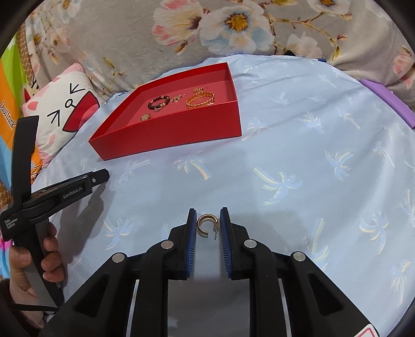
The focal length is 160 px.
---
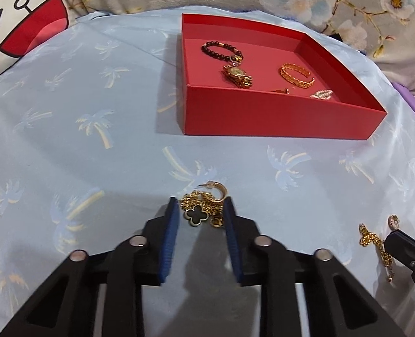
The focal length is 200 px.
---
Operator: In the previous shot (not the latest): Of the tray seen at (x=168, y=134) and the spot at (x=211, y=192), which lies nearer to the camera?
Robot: That's the spot at (x=211, y=192).
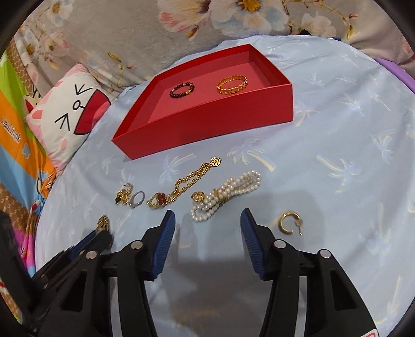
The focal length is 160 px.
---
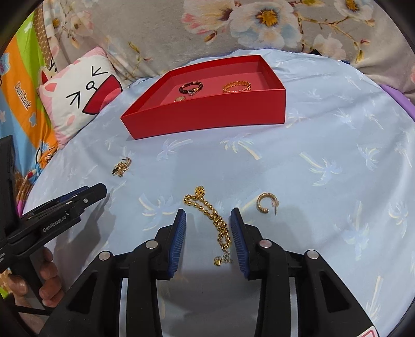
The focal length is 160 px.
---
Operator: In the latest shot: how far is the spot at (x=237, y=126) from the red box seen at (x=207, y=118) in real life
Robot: I'd say 1.6 inches.
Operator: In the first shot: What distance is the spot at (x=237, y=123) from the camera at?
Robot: It's 7.1 inches away.
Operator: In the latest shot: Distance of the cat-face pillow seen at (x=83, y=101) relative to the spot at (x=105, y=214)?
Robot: It comes to 20.3 inches.
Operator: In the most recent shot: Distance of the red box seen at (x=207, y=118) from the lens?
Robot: That's 7.9 inches.
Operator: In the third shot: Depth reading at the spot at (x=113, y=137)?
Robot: Roughly 7.9 inches from the viewpoint.
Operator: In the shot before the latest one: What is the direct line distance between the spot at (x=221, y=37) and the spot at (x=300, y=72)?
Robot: Looks like 12.1 inches.
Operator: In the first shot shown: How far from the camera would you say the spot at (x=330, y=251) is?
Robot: Estimated at 3.4 inches.
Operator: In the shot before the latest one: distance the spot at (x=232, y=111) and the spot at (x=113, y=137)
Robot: Just about 6.7 inches.
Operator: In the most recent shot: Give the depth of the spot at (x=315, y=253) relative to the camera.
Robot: Its depth is about 2.5 inches.
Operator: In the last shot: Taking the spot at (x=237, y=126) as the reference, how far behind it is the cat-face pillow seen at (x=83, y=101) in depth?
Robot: Close to 7.9 inches.
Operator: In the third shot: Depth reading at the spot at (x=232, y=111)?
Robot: Depth: 6.3 inches.
